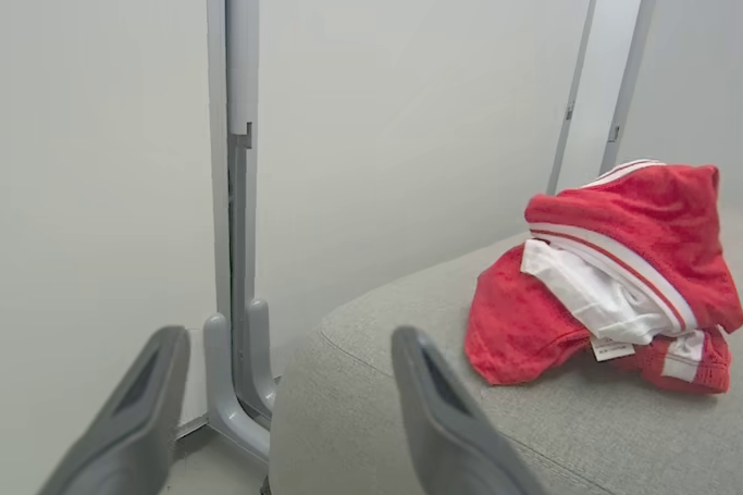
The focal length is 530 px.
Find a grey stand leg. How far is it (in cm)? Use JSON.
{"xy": [232, 422], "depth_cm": 82.7}
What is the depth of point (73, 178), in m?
0.563
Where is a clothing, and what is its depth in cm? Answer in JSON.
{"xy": [618, 279], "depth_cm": 39.3}
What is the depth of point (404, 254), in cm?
108.5
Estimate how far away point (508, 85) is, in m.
1.145
